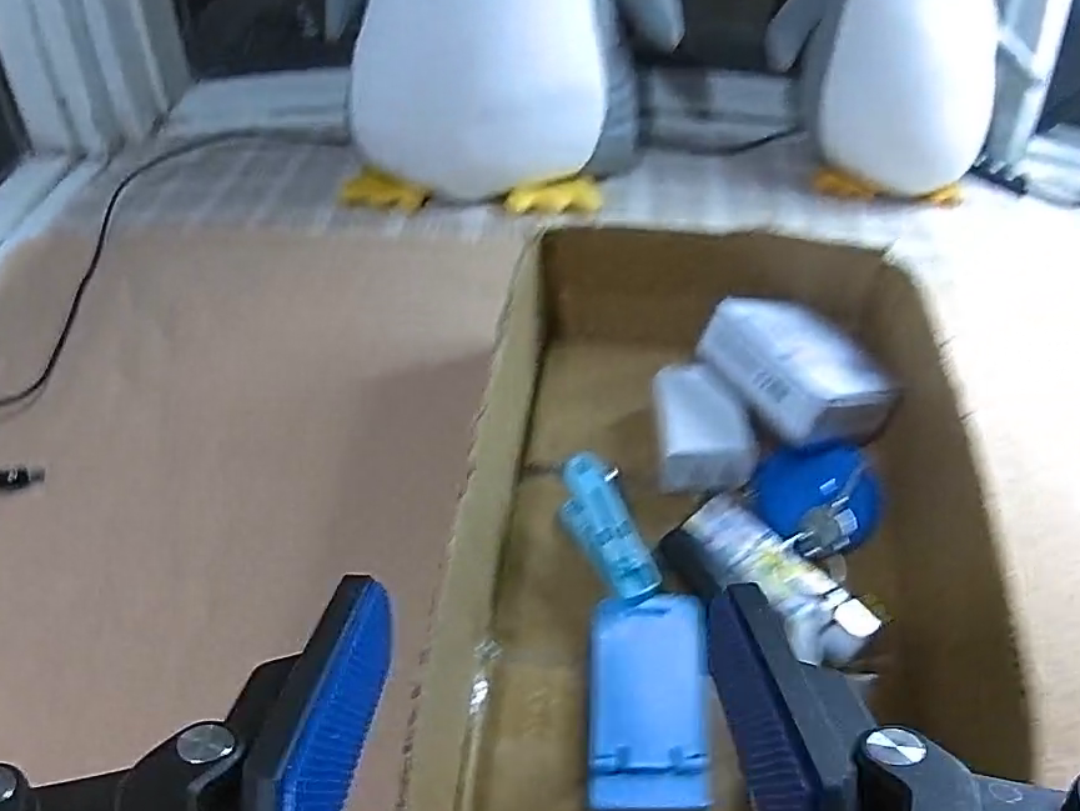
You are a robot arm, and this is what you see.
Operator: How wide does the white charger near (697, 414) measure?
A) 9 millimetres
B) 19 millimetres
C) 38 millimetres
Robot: C
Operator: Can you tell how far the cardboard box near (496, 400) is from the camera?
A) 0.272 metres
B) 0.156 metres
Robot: A
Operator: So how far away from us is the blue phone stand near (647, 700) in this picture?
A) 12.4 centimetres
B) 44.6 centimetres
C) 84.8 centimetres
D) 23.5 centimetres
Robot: D
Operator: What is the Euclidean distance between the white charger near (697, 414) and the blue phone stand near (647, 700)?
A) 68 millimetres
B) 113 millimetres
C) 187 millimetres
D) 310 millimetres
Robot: B
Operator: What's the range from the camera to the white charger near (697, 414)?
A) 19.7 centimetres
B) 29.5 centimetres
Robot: B
